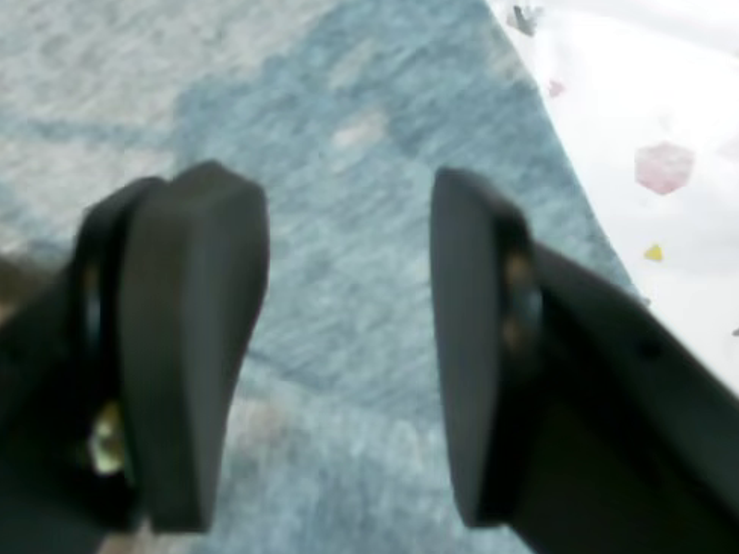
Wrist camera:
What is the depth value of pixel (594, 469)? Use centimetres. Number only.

7.8

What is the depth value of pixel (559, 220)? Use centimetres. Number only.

20.1

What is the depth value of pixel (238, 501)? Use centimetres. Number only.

19.2

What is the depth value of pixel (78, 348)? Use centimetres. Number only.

8.2

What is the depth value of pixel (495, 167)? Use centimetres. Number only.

19.7

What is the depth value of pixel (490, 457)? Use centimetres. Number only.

9.2

